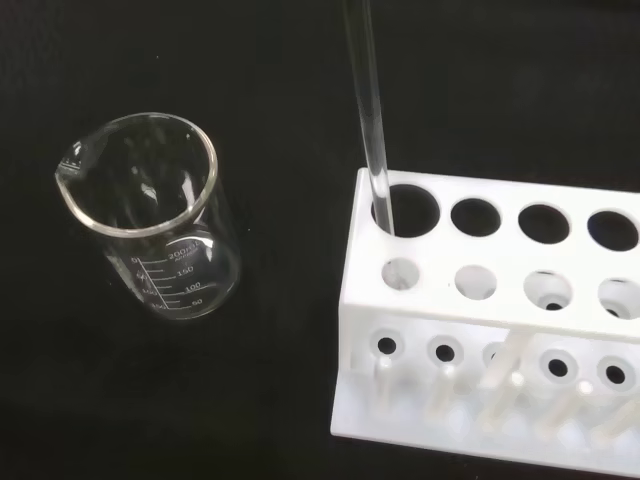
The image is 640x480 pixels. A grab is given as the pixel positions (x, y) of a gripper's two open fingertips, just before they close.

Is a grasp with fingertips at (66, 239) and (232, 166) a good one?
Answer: Yes

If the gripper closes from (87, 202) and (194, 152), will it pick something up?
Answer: No

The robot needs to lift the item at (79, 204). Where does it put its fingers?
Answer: [[63, 246], [242, 173]]

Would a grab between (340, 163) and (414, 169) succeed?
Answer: Yes

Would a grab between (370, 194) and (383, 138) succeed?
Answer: No

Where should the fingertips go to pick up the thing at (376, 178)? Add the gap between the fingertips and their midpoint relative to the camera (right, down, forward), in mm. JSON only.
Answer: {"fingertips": [[342, 183], [411, 181]], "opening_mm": 31, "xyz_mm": [24, -26, 273]}

